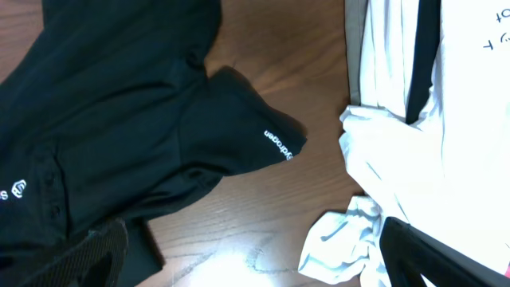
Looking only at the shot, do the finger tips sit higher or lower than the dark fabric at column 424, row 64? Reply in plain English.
The finger tips are lower in the shot.
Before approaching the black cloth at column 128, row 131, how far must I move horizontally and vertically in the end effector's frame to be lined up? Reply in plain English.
The sideways and vertical offset from the gripper's axis to the black cloth at column 128, row 131 is 170 millimeters to the left and 61 millimeters down.
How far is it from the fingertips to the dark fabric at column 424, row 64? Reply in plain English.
The dark fabric at column 424, row 64 lies roughly 327 millimeters from the fingertips.
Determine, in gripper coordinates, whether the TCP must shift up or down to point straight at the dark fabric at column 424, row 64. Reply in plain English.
In the gripper's own frame, the vertical direction toward the dark fabric at column 424, row 64 is up.
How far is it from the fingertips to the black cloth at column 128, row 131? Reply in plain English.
The black cloth at column 128, row 131 lies roughly 309 millimeters from the fingertips.
